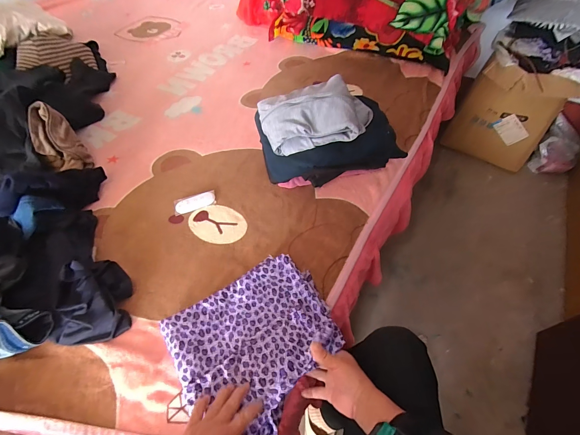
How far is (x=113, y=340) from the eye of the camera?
513 millimetres

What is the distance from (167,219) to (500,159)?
127.1 cm

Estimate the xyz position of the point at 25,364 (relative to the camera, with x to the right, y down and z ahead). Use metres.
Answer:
(-0.456, 0.253, 0.491)

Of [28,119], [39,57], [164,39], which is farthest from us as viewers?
[164,39]

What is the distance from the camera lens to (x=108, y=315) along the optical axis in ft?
1.70

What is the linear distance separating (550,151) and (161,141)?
4.636ft

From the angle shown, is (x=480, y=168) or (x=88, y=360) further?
(x=480, y=168)

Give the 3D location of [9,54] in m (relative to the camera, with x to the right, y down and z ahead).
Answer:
(-0.902, -0.524, 0.917)

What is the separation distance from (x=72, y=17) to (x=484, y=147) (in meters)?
1.89

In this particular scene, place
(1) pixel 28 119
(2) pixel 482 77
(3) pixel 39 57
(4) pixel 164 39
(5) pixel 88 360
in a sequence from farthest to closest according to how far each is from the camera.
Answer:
(4) pixel 164 39 > (2) pixel 482 77 > (3) pixel 39 57 > (1) pixel 28 119 > (5) pixel 88 360

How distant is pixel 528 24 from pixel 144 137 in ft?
3.97

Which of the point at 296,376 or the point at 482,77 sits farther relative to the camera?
the point at 482,77

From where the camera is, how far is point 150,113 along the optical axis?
36.10 inches

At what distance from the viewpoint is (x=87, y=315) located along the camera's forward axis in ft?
1.69

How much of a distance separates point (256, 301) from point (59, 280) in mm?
378

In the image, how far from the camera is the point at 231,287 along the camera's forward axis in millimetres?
543

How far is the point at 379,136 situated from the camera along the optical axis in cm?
65.8

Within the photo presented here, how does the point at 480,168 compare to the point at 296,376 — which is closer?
the point at 296,376

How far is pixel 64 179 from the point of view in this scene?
636 millimetres

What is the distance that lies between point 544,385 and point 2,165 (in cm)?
142.4

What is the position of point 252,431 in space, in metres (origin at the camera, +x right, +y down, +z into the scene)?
(-0.054, 0.305, 0.408)

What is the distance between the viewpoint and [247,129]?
0.86 meters

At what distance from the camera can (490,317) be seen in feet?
2.85
